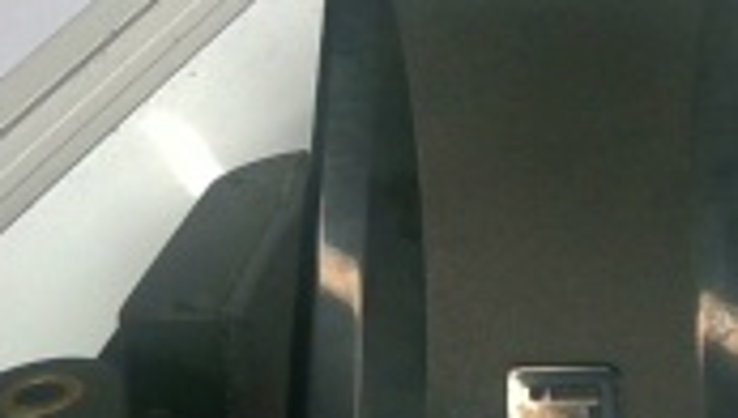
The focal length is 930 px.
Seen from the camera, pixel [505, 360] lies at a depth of 7.5 cm.
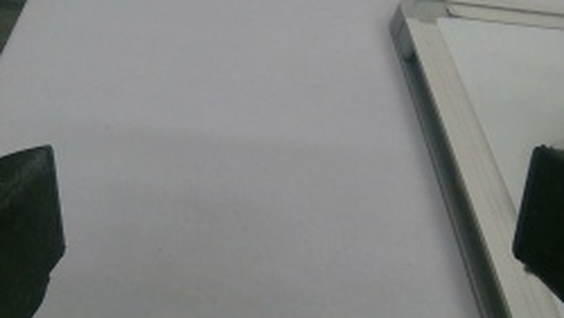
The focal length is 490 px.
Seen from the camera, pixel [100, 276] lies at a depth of 14.2 cm.
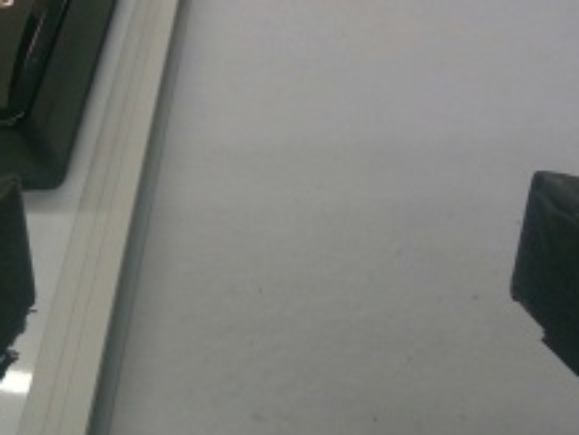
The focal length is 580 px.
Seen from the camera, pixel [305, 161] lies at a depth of 18.0 cm.
